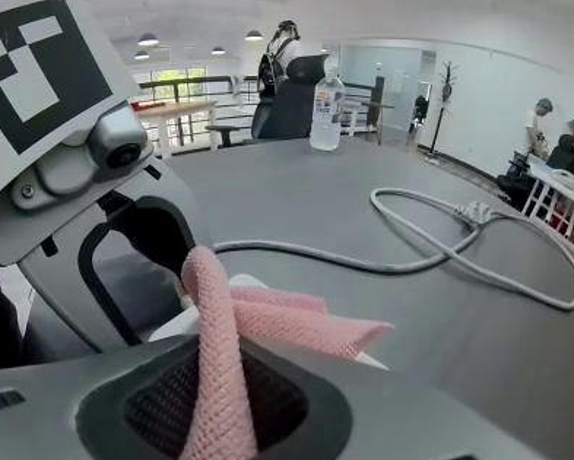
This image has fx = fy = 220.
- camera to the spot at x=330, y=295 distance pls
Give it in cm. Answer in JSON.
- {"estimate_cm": 18.9}
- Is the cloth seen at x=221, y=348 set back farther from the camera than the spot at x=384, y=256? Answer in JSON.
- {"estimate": false}
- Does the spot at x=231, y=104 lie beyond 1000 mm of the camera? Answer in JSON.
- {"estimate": true}
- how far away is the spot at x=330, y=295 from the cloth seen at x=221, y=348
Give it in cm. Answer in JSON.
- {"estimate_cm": 12.6}
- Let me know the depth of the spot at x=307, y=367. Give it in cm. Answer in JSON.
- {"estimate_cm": 7.6}
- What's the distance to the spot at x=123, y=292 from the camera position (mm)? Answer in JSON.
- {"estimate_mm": 149}
